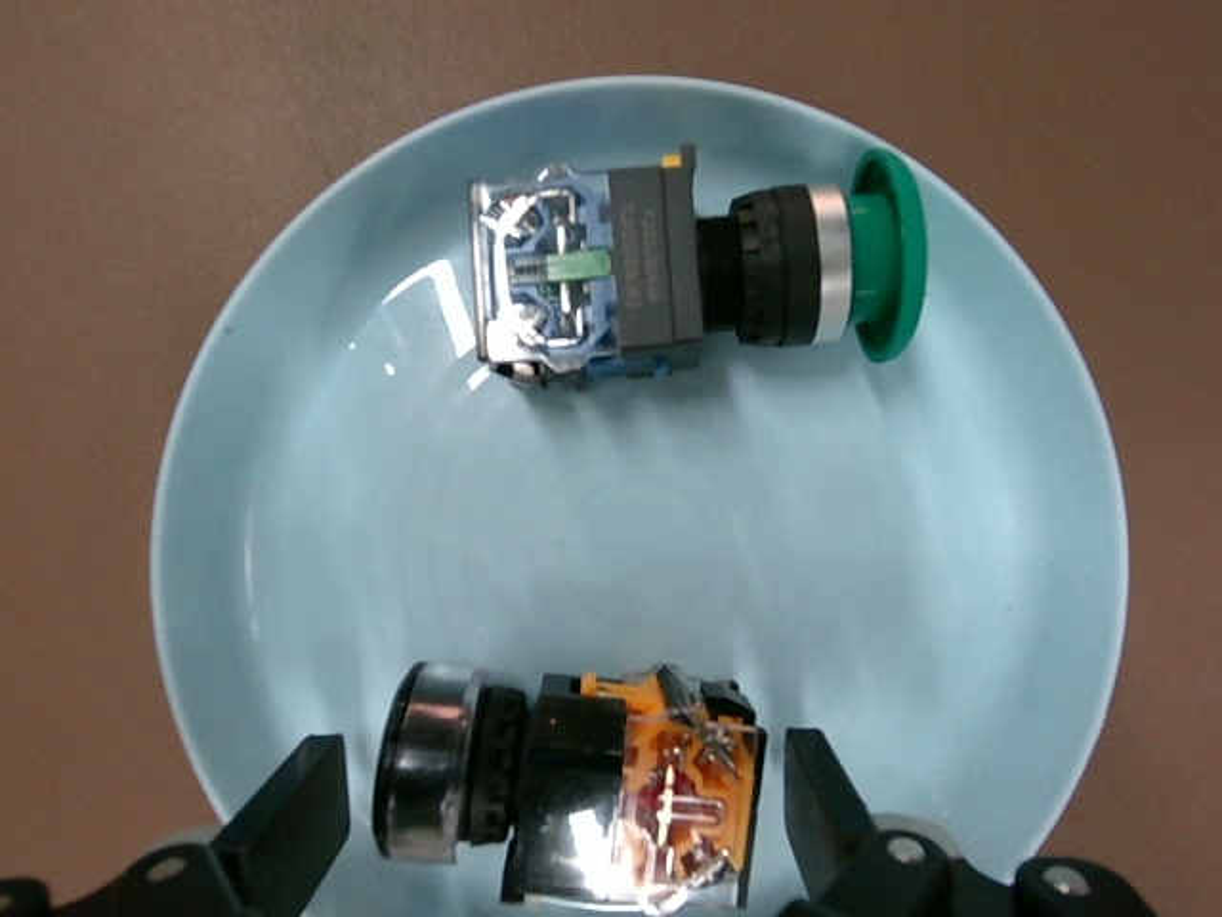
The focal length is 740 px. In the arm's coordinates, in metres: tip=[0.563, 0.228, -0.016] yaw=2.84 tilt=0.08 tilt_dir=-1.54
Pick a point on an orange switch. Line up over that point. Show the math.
Orange switch: pixel (573, 784)
Going straight down, the gripper lands at: (570, 746)
Gap right in the image ≈ 0.004 m
Gap up in the image ≈ 0.008 m, after correcting for the viewing angle (in raw pixels, the point is below the landing spot)
Image right, in the arm's axes = (cos(yaw), sin(yaw)) = (cos(2.84), sin(2.84)) = (-0.955, 0.297)
Image up, in the arm's axes = (-sin(yaw), cos(yaw)) = (-0.297, -0.955)
Move = gap right × image right + gap up × image up = 0.004 × (-0.955, 0.297) + 0.008 × (-0.297, -0.955) = (-0.006, -0.006) m
New position = tip + move = (0.563, 0.228) + (-0.006, -0.006) = (0.557, 0.222) m
Distance to move = √((-0.006)² + (-0.006)²) = 0.008 m
Lined up before the move (within 0.02 m)? 0.008 < 0.02, so yes
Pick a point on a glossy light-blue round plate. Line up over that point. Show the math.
Glossy light-blue round plate: pixel (953, 574)
Going straight down, the gripper lands at: (570, 746)
Gap right in the image ≈ 0.082 m
Gap up in the image ≈ 0.038 m
Image right, in the arm's axes = (cos(yaw), sin(yaw)) = (cos(2.84), sin(2.84)) = (-0.955, 0.297)
Image up, in the arm's axes = (-sin(yaw), cos(yaw)) = (-0.297, -0.955)
Move = gap right × image right + gap up × image up = 0.082 × (-0.955, 0.297) + 0.038 × (-0.297, -0.955) = (-0.090, -0.012) m
New position = tip + move = (0.563, 0.228) + (-0.090, -0.012) = (0.473, 0.216) m
Distance to move = √((-0.090)² + (-0.012)²) = 0.091 m
Lined up before the move (within 0.02 m)? 0.091 ≥ 0.02, so no
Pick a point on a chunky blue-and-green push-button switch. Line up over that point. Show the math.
Chunky blue-and-green push-button switch: pixel (667, 268)
Going straight down, the gripper lands at: (570, 746)
Gap right in the image ≈ 0.022 m
Gap up in the image ≈ 0.097 m
Image right, in the arm's axes = (cos(yaw), sin(yaw)) = (cos(2.84), sin(2.84)) = (-0.955, 0.297)
Image up, in the arm's axes = (-sin(yaw), cos(yaw)) = (-0.297, -0.955)
Move = gap right × image right + gap up × image up = 0.022 × (-0.955, 0.297) + 0.097 × (-0.297, -0.955) = (-0.050, -0.086) m
New position = tip + move = (0.563, 0.228) + (-0.050, -0.086) = (0.513, 0.142) m
Distance to move = √((-0.050)² + (-0.086)²) = 0.099 m
Lined up before the move (within 0.02 m)? 0.099 ≥ 0.02, so no
